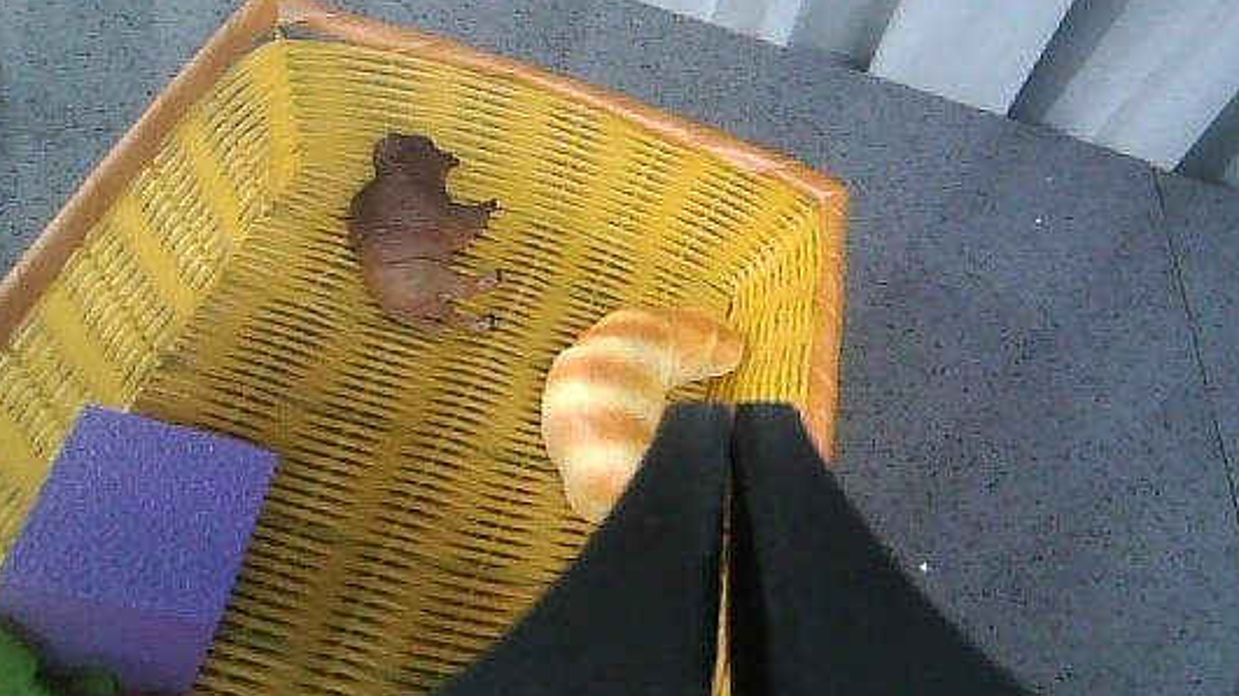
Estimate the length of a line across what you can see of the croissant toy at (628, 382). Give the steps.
True span ≈ 9.0 cm
Edges: (557, 464), (690, 311)
Apparent span = √((690 - 557)² + (464 - 311)²) = 203 px
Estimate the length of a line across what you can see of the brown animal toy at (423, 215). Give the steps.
True span ≈ 8.7 cm
Edges: (419, 137), (429, 331)
Apparent span = √((429 - 419)² + (331 - 137)²) = 194 px
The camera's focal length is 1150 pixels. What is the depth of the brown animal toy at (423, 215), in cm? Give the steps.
Depth = focal length · true span / apparent span = 1150 · 8.7 / 194 = 51.6 cm
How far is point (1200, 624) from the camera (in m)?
0.53
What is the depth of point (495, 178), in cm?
54.6
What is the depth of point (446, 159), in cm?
52.2
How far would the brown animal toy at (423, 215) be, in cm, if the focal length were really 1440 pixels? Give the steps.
Depth = focal length · true span / apparent span = 1440 · 8.7 / 194 = 64.6 cm
